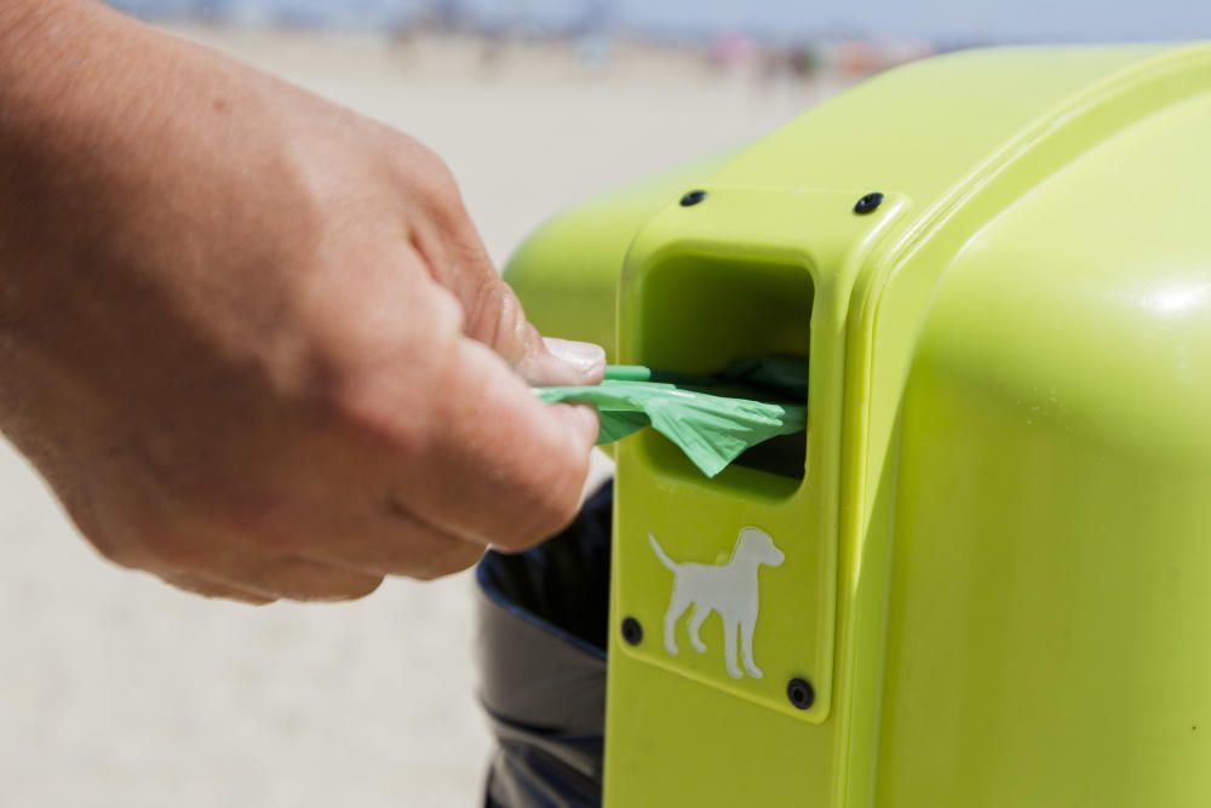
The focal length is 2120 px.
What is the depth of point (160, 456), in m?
0.57
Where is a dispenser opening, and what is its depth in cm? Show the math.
Position in the image: (732, 337)
Opposite edges: (693, 254), (795, 487)
Span in the image = √((795 - 693)² + (487 - 254)²) = 254 px
Real span ≈ 9.0 cm
Distance from the camera = focal length · real span / span in the image = 2120 · 9.0 / 254 = 75.1 cm
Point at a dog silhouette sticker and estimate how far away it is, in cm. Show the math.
Position in the image: (721, 596)
Opposite edges: (700, 653), (746, 527)
Span in the image = √((746 - 700)² + (653 - 527)²) = 134 px
Real span ≈ 4.5 cm
Distance from the camera = focal length · real span / span in the image = 2120 · 4.5 / 134 = 71.2 cm
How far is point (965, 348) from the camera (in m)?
0.67
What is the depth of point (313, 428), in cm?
56.9
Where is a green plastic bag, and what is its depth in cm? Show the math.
Position in the image: (698, 406)
Opposite edges: (535, 391), (807, 411)
Span in the image = √((807 - 535)² + (411 - 391)²) = 273 px
Real span ≈ 8.8 cm
Distance from the camera = focal length · real span / span in the image = 2120 · 8.8 / 273 = 68.3 cm
